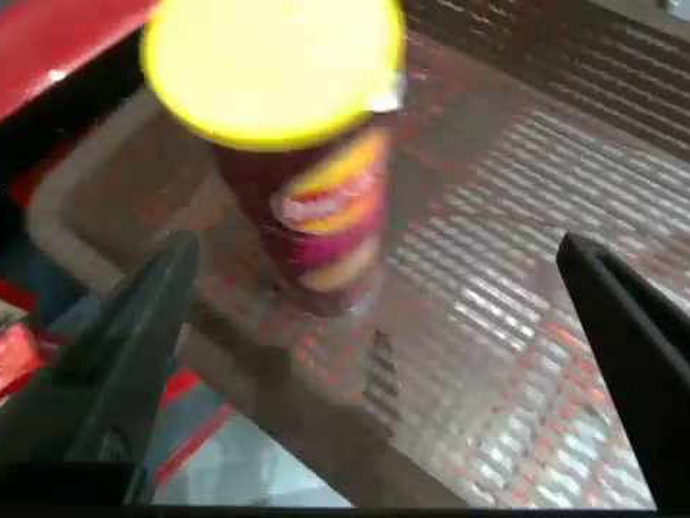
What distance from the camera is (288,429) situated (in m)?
0.21

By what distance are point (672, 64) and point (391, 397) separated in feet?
0.89

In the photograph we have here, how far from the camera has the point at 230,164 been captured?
143 mm

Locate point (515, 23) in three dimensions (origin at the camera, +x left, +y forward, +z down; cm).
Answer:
(-12.1, 33.2, -16.6)

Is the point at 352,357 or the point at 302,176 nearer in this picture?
the point at 302,176

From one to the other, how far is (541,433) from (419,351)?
0.08 m

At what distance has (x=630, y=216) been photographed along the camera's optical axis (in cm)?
31.8

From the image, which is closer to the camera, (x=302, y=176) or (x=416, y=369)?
(x=302, y=176)

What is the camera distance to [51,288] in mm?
583

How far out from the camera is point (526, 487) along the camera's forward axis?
259mm

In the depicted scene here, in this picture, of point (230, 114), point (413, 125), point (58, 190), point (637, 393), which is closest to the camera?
point (637, 393)

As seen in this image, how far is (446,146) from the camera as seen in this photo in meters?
0.35

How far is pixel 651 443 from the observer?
0.09 metres

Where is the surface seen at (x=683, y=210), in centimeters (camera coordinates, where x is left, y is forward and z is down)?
(-23.1, 31.7, -3.3)

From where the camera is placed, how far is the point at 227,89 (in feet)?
0.43

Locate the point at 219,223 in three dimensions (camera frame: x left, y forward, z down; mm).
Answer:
(88, 337, -25)

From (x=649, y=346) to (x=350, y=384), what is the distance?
21.7cm

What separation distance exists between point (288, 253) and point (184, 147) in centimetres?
14.7

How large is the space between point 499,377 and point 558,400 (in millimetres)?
35

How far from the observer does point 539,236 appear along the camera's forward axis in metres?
0.32

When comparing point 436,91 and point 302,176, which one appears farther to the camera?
point 436,91

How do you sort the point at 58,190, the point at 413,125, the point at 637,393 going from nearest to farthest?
the point at 637,393 < the point at 58,190 < the point at 413,125

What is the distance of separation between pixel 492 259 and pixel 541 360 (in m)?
0.07
